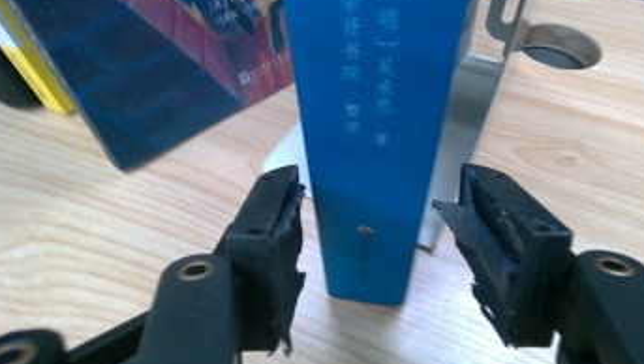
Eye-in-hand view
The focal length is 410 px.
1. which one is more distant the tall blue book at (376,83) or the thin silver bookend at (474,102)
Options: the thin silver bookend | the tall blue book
the thin silver bookend
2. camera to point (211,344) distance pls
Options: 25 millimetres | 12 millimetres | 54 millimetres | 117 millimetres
54 millimetres
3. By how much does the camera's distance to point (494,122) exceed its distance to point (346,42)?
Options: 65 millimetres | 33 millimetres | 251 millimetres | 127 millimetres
127 millimetres
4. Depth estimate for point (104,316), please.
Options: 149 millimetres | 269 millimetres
149 millimetres
